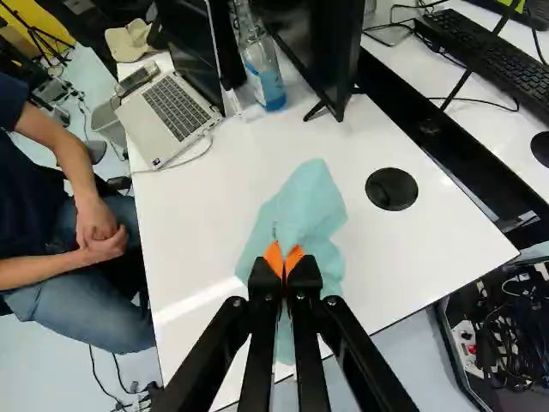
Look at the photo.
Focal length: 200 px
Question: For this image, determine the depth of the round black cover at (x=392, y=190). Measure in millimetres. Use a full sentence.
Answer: The round black cover at (x=392, y=190) has a depth from the camera of 383 millimetres.

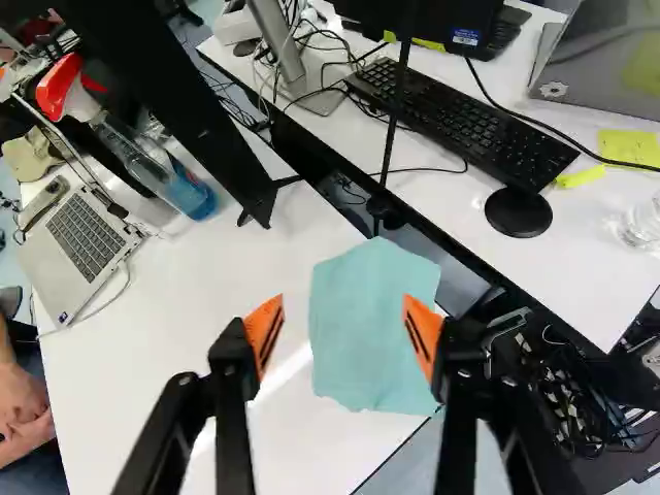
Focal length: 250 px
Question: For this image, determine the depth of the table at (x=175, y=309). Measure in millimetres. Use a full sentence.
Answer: The table at (x=175, y=309) has a depth from the camera of 425 millimetres.

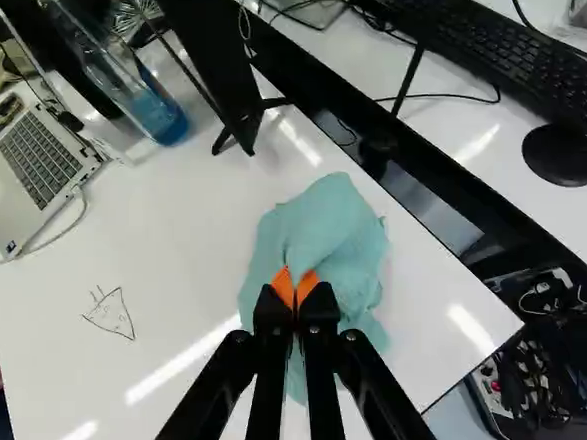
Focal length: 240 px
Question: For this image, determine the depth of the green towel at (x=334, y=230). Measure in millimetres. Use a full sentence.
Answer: The green towel at (x=334, y=230) has a depth from the camera of 189 millimetres.

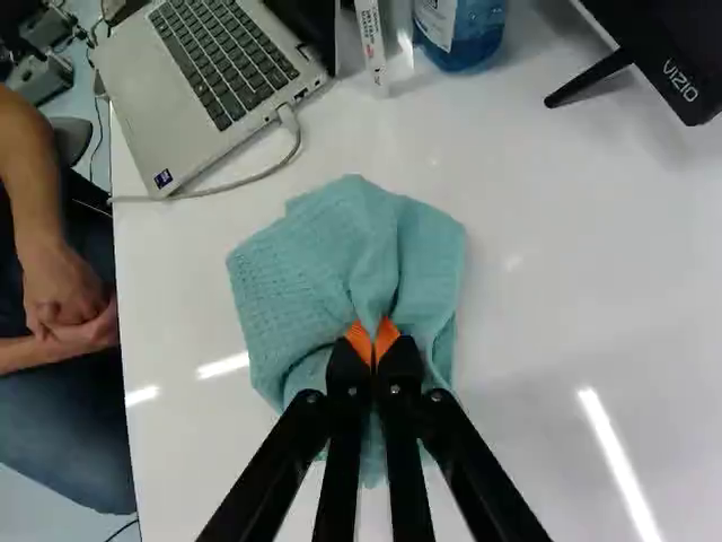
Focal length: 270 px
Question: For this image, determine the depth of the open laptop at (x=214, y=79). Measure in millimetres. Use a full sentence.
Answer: The open laptop at (x=214, y=79) has a depth from the camera of 291 millimetres.

